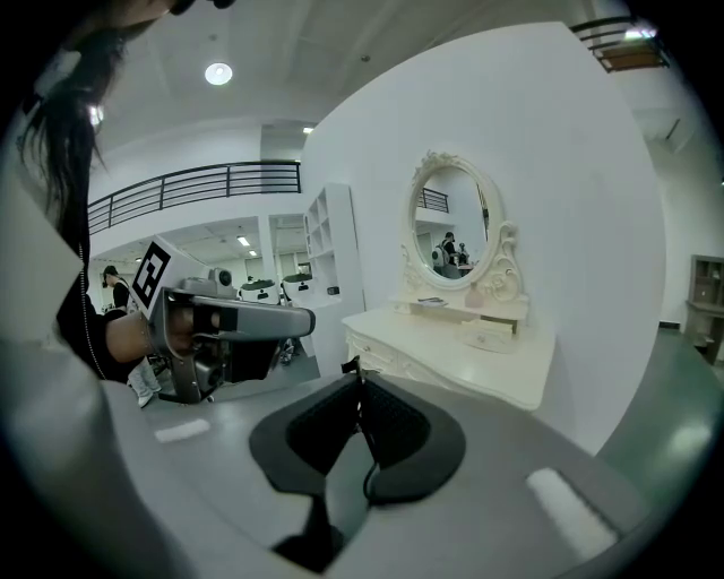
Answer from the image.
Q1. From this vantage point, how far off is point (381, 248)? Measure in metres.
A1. 1.326 m

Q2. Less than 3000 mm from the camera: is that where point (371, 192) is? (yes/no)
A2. yes

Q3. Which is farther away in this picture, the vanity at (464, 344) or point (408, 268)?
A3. point (408, 268)

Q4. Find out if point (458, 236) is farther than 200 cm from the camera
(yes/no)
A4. no

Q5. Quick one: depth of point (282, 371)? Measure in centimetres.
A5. 185.0 cm

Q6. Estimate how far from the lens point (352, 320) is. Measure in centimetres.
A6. 102.8 cm

